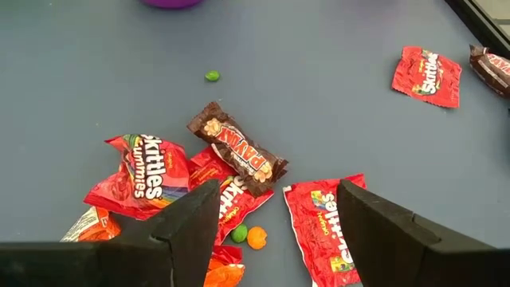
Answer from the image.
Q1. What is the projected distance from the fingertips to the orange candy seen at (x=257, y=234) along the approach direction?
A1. Approximately 2.7 in

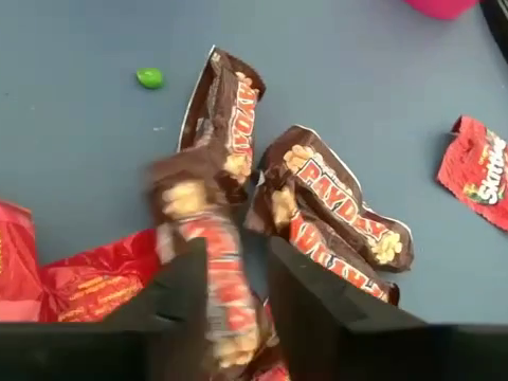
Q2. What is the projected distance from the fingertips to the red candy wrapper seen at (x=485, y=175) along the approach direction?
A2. Approximately 5.5 in

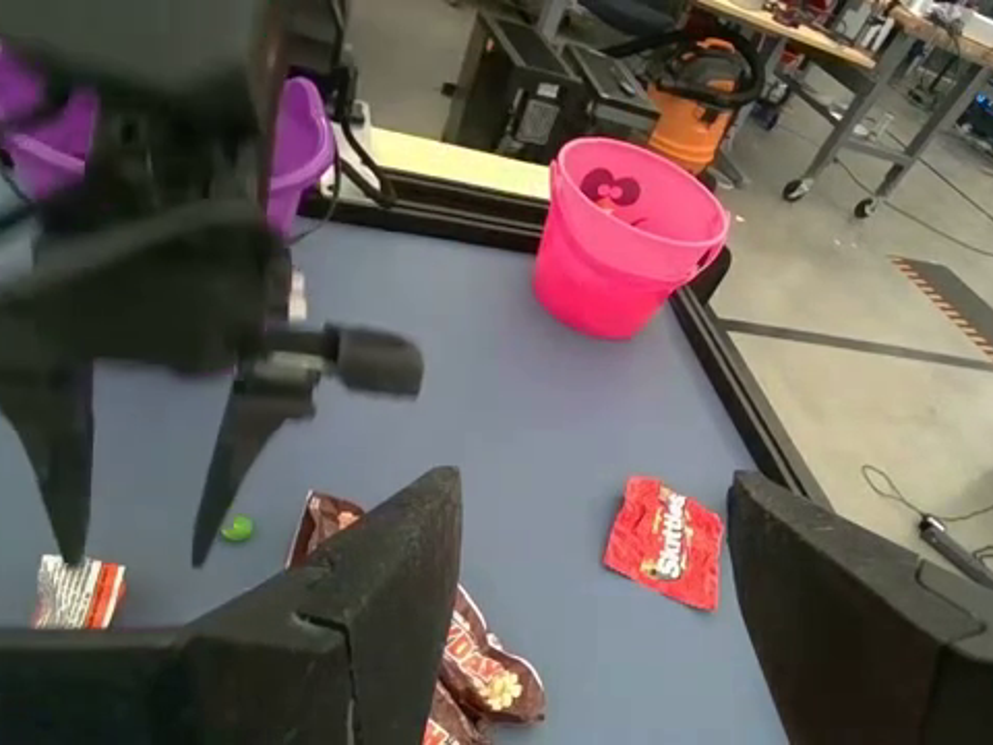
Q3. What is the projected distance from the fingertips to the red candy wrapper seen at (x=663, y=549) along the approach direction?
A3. Approximately 10.2 in

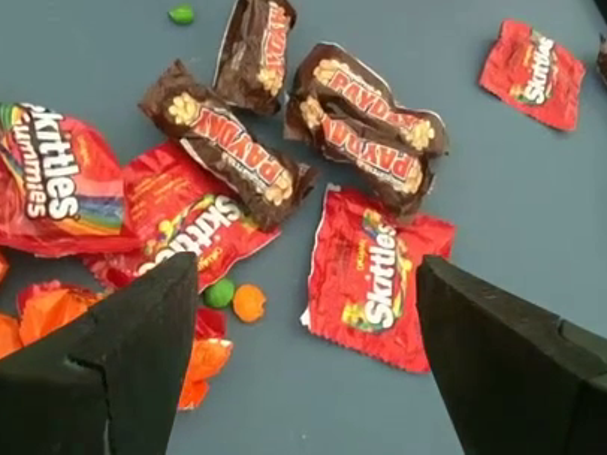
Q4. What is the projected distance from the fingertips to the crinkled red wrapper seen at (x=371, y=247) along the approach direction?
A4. Approximately 4.9 in

